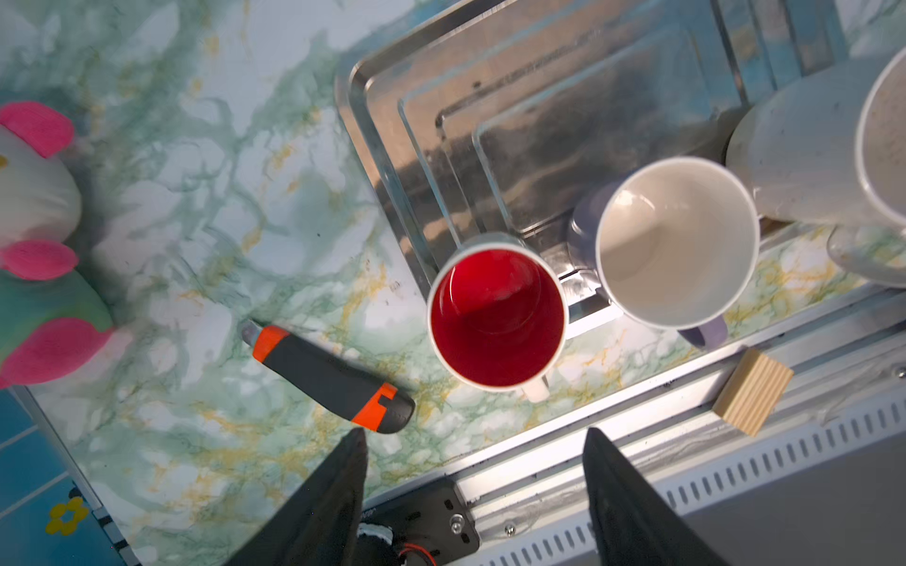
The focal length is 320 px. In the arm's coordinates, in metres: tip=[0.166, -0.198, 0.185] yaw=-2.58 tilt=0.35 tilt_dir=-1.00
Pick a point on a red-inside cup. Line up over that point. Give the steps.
Red-inside cup: pixel (498, 319)
Going straight down, the gripper lands at: (468, 303)
Offset right in the image ≈ 0.024 m
Offset up in the image ≈ -0.013 m
Image right, in the arm's axes = (cos(yaw), sin(yaw)) = (cos(-2.58), sin(-2.58)) = (-0.846, -0.533)
Image up, in the arm's axes = (-sin(yaw), cos(yaw)) = (0.533, -0.846)
Move = offset right * image right + offset up * image up = 0.024 * (-0.846, -0.533) + (-0.013) * (0.533, -0.846) = (-0.027, -0.002) m
Target = tip + move = (0.166, -0.198) + (-0.027, -0.002) = (0.139, -0.200) m
Length of the move = sqrt((-0.027)^2 + (-0.002)^2) = 0.027 m
Lined up to begin with (within 0.02 m)? 0.027 >= 0.02, so no
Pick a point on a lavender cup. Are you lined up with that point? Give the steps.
Lavender cup: pixel (676, 242)
Going straight down, the gripper lands at: (468, 303)
Offset right in the image ≈ 0.149 m
Offset up in the image ≈ 0.048 m
Image right, in the arm's axes = (cos(yaw), sin(yaw)) = (cos(-2.58), sin(-2.58)) = (-0.846, -0.533)
Image up, in the arm's axes = (-sin(yaw), cos(yaw)) = (0.533, -0.846)
Move = offset right * image right + offset up * image up = 0.149 * (-0.846, -0.533) + 0.048 * (0.533, -0.846) = (-0.100, -0.120) m
Target = tip + move = (0.166, -0.198) + (-0.100, -0.120) = (0.066, -0.318) m
Length of the move = sqrt((-0.100)^2 + (-0.120)^2) = 0.156 m
Lined up (within 0.02 m)? 0.156 >= 0.02, so no
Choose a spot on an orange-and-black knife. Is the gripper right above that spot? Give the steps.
Orange-and-black knife: pixel (334, 380)
Going straight down, the gripper lands at: (468, 303)
Offset right in the image ≈ -0.115 m
Offset up in the image ≈ -0.060 m
Image right, in the arm's axes = (cos(yaw), sin(yaw)) = (cos(-2.58), sin(-2.58)) = (-0.846, -0.533)
Image up, in the arm's axes = (-sin(yaw), cos(yaw)) = (0.533, -0.846)
Move = offset right * image right + offset up * image up = -0.115 * (-0.846, -0.533) + (-0.060) * (0.533, -0.846) = (0.065, 0.112) m
Target = tip + move = (0.166, -0.198) + (0.065, 0.112) = (0.231, -0.086) m
Length of the move = sqrt(0.065^2 + 0.112^2) = 0.129 m
Lined up (within 0.02 m)? 0.129 >= 0.02, so no
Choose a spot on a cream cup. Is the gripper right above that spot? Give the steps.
Cream cup: pixel (804, 161)
Going straight down, the gripper lands at: (468, 303)
Offset right in the image ≈ 0.191 m
Offset up in the image ≈ 0.094 m
Image right, in the arm's axes = (cos(yaw), sin(yaw)) = (cos(-2.58), sin(-2.58)) = (-0.846, -0.533)
Image up, in the arm's axes = (-sin(yaw), cos(yaw)) = (0.533, -0.846)
Move = offset right * image right + offset up * image up = 0.191 * (-0.846, -0.533) + 0.094 * (0.533, -0.846) = (-0.111, -0.181) m
Target = tip + move = (0.166, -0.198) + (-0.111, -0.181) = (0.055, -0.379) m
Length of the move = sqrt((-0.111)^2 + (-0.181)^2) = 0.212 m
Lined up (within 0.02 m)? 0.212 >= 0.02, so no
